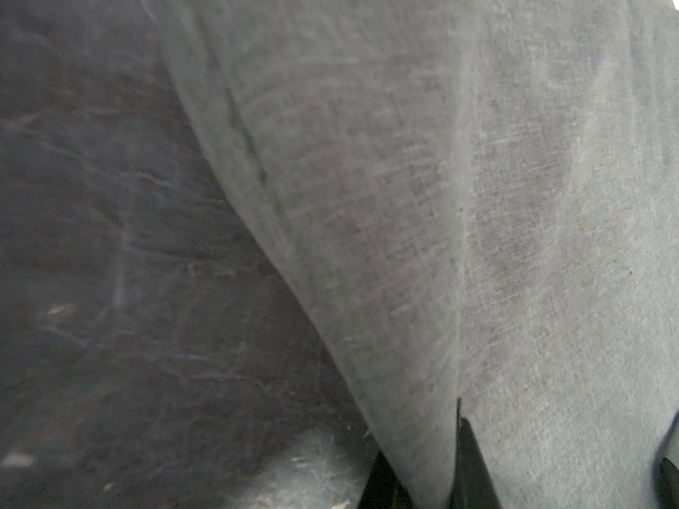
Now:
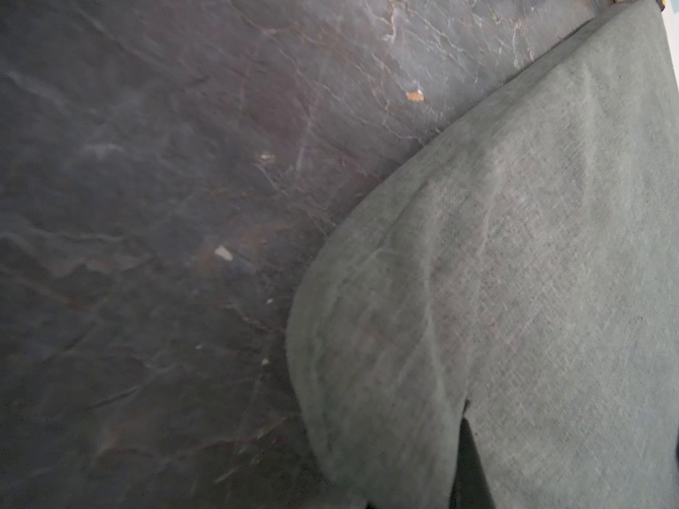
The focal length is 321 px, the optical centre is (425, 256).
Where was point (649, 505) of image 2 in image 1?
out of view
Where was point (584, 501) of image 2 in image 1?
out of view
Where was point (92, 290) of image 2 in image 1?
out of view
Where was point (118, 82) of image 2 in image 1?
out of view
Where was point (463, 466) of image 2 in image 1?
on the gripper
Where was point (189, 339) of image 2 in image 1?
out of view
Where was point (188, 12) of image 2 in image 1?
out of view
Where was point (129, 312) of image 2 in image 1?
out of view
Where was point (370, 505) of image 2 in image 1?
on the gripper
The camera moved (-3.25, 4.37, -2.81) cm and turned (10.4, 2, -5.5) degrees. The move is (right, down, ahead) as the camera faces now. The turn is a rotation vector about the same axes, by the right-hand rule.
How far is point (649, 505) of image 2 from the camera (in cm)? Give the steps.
Match in image 1: out of view, so can't triangulate
Depth by eye ≈ 16.2 cm
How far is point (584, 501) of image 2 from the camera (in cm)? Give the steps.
Match in image 1: out of view, so can't triangulate
Depth by eye ≈ 12.3 cm
